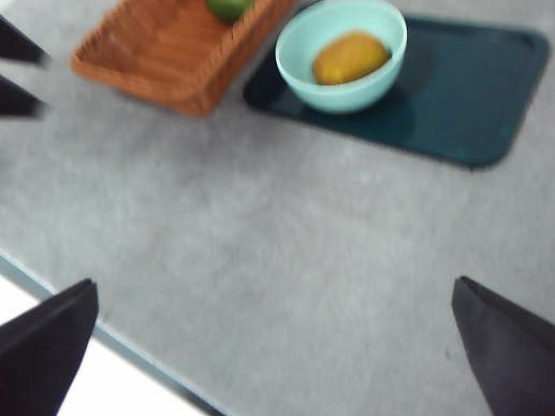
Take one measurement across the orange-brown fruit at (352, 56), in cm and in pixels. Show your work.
Physical size ≈ 6.9 cm
Edges: (314, 77), (380, 41)
Size in the image = sqrt((380 - 314)^2 + (77 - 41)^2) = 75 px
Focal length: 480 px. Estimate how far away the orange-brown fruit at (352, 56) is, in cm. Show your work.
Depth = focal length * physical size / size in the image = 480 * 6.9 / 75 = 44.2 cm
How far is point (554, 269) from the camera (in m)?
0.337
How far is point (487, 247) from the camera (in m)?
0.358
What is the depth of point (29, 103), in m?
0.247
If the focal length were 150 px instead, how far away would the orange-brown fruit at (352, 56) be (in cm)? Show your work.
Depth = focal length * physical size / size in the image = 150 * 6.9 / 75 = 13.8 cm
